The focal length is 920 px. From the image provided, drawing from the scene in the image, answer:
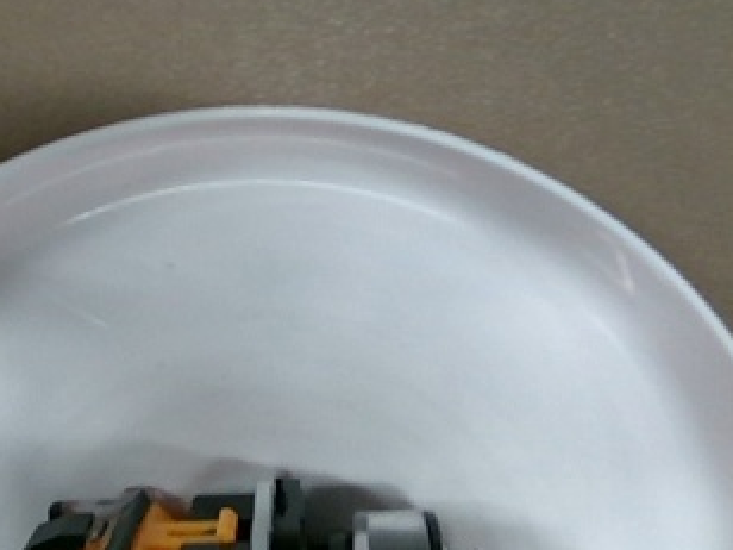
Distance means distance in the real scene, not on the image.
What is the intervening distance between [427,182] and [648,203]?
0.042 meters

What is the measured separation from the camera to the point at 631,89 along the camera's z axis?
0.520 feet

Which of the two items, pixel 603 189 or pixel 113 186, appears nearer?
pixel 113 186

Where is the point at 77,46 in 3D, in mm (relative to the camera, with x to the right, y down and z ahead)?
(-47, -37, 145)

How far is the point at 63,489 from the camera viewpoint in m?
0.153

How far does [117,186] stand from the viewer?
138 millimetres

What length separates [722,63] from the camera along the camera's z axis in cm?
16.0

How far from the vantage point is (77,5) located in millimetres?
144

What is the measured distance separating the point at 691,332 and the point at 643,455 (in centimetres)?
2.4

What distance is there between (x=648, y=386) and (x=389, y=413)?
0.146ft

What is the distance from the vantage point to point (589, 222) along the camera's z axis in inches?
5.91

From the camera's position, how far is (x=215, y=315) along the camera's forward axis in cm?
15.1

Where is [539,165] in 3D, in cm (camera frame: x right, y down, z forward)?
(2.9, -1.9, 15.9)

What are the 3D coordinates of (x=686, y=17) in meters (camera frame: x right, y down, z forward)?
(0.054, -0.043, 0.158)

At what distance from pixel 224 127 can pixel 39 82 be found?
34 millimetres

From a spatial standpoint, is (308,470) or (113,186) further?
(308,470)

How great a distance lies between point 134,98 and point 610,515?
10.9 cm

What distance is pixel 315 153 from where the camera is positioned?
14.3 cm

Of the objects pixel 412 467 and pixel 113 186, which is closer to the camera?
pixel 113 186

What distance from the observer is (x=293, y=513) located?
0.492 ft

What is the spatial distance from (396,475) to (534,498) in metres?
0.025
